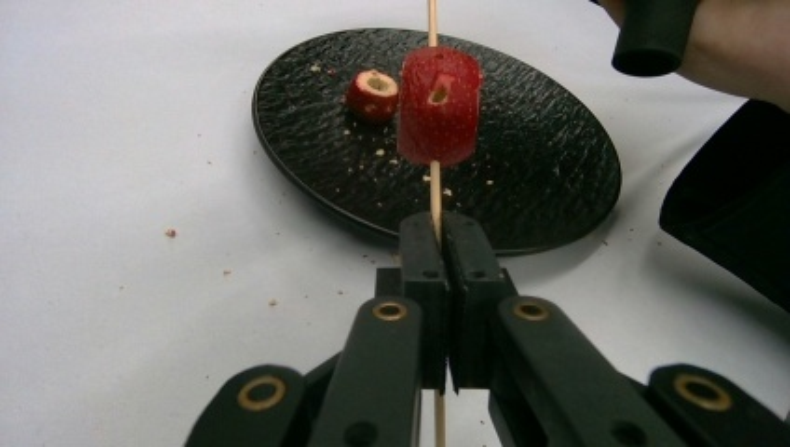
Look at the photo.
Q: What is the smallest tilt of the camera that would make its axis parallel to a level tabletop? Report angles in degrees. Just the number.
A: 47
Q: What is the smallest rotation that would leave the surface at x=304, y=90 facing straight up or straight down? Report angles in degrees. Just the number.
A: 19
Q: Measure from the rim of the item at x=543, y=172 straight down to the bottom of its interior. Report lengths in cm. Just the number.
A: 1.5
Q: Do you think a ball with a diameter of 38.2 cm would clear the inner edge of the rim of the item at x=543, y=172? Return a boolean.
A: False
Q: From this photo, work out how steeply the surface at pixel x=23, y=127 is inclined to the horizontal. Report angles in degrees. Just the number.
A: 0
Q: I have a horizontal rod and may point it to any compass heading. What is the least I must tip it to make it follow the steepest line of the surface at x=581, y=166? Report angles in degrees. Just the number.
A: 17
